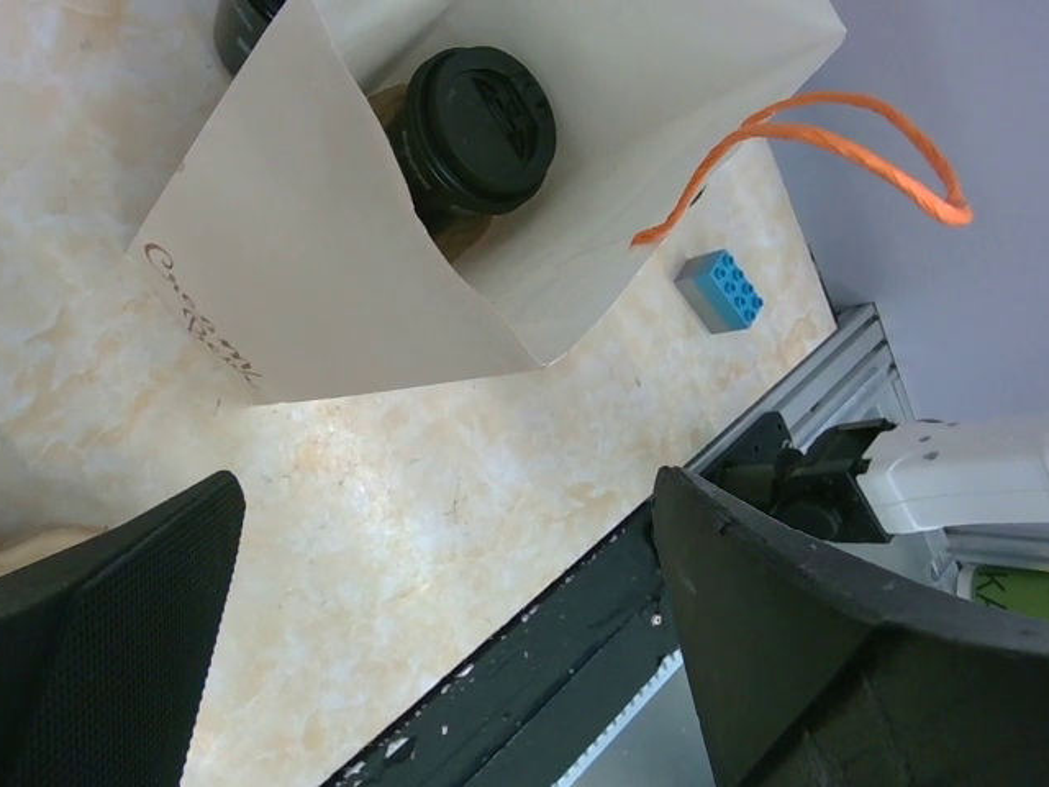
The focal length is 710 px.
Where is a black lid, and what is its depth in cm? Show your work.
Pixel: (477, 99)
Edges: (443, 52), (530, 197)
Apparent size = √((530 - 443)² + (197 - 52)²) = 169 px
True size ≈ 8.5 cm
Depth = focal length × true size / apparent size = 710 × 8.5 / 169 = 35.7 cm
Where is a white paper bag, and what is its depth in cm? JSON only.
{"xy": [304, 274], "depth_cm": 24.8}
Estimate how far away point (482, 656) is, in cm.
48.9
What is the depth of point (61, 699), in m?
0.08
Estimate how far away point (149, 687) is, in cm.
10.3
